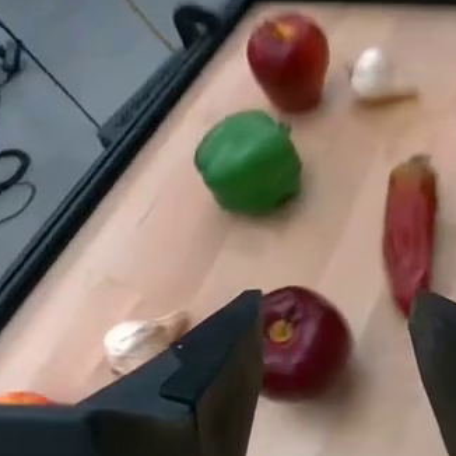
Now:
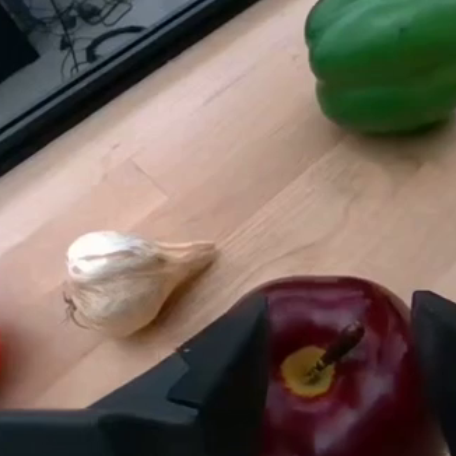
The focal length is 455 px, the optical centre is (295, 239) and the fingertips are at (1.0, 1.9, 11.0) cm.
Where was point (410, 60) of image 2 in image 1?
[261, 170]
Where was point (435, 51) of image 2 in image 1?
[272, 161]
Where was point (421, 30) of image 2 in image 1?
[260, 153]
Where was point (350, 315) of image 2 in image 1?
[289, 302]
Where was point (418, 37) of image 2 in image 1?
[260, 157]
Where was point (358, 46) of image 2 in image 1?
[231, 170]
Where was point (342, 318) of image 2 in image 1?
[286, 304]
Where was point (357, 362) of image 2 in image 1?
[300, 319]
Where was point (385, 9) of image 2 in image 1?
[238, 148]
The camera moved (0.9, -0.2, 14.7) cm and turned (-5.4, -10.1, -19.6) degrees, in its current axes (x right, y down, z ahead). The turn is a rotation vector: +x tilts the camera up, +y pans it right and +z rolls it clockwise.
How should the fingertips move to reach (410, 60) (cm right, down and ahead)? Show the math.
Match in image 1: (261, 170)
Lens distortion: small
Corrected for the turn = (261, 170) rotated by (5.4, 10.1, 19.6) degrees = (373, 132)
Disparity in y = 132 - 60 = 72 px
Pixels from centre = 132 - 239 = -107 px
Depth = (focal length * move down - pixels from centre * move ahead) / disparity = (455 * (-0.2) - (-107) * 14.7) / 72 = (-91 - (-1572.9)) / 72 = 1481.9 / 72 = 20.6 cm
Right of the camera = (x - centre x) * depth / focal length = (410 - 295) * 20.6 / 455 = 5.2 cm
Down from the camera = (y - centre y) * depth / focal length = (60 - 239) * 20.6 / 455 = -8.1 cm
From the fingertips = (right, down, depth) - fingertips = (5.2, -8.1, 20.6) - (1.0, 1.9, 11.0) = (4.2, -10.0, 9.6) cm
Between the fingers? no
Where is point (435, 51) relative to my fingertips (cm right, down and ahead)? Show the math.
Match in image 1: (272, 161)
Lens distortion: small
Corrected for the turn = (272, 161) rotated by (5.4, 10.1, 19.6) degrees = (387, 126)
Disparity in y = 126 - 51 = 75 px
Pixels from centre = 126 - 239 = -113 px
Depth = (focal length * move down - pixels from centre * move ahead) / disparity = (455 * (-0.2) - (-113) * 14.7) / 75 = (-91 - (-1661.1)) / 75 = 1570.1 / 75 = 20.9 cm
Right of the camera = (x - centre x) * depth / focal length = (435 - 295) * 20.9 / 455 = 6.4 cm
Down from the camera = (y - centre y) * depth / focal length = (51 - 239) * 20.9 / 455 = -8.6 cm
From the fingertips = (right, down, depth) - fingertips = (6.4, -8.6, 20.9) - (1.0, 1.9, 11.0) = (5.4, -10.5, 9.9) cm
Between the fingers? no
